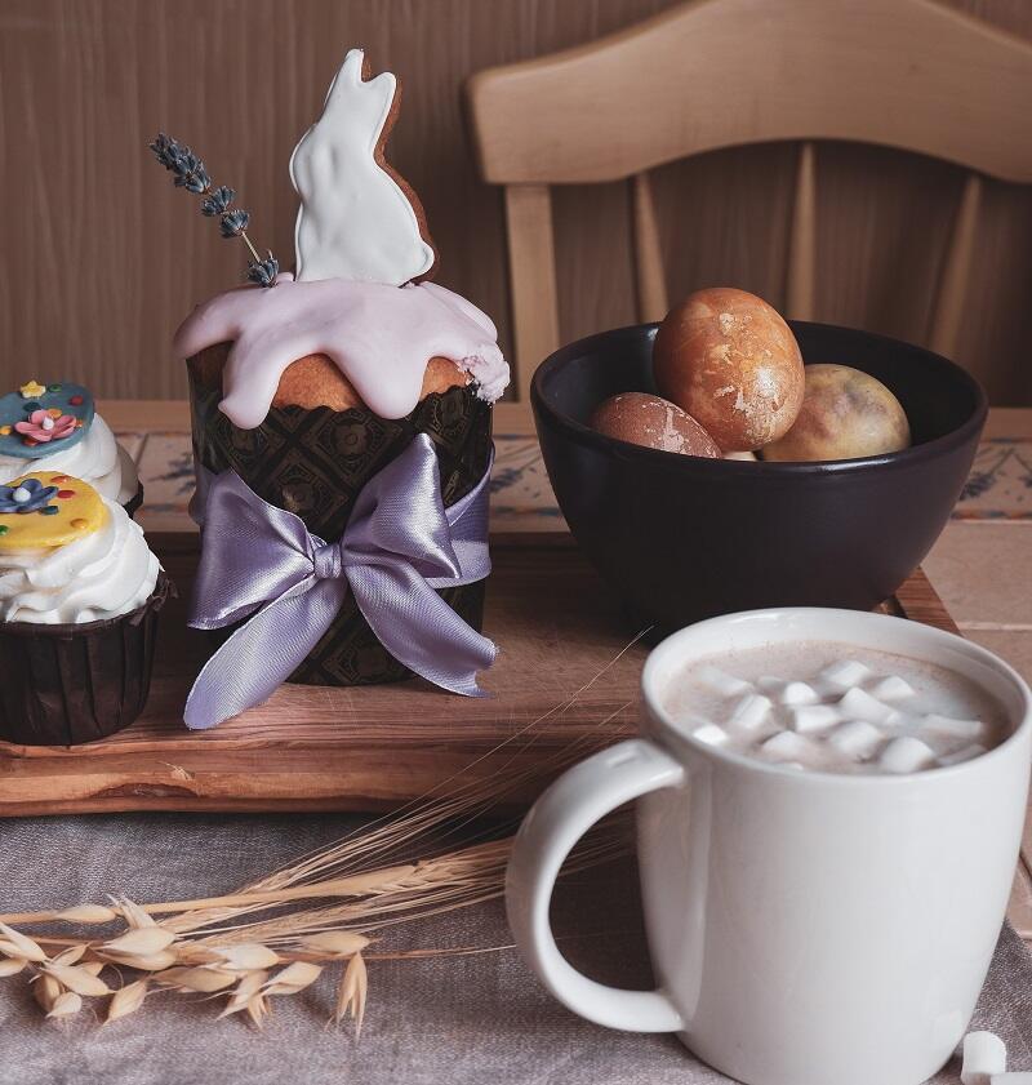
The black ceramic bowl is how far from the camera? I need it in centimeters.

60.1

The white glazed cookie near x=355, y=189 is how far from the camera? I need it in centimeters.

61.7

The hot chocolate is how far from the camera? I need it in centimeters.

50.1

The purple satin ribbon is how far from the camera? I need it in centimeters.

62.1

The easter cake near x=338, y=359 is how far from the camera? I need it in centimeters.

59.5

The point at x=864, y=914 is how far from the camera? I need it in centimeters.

47.8

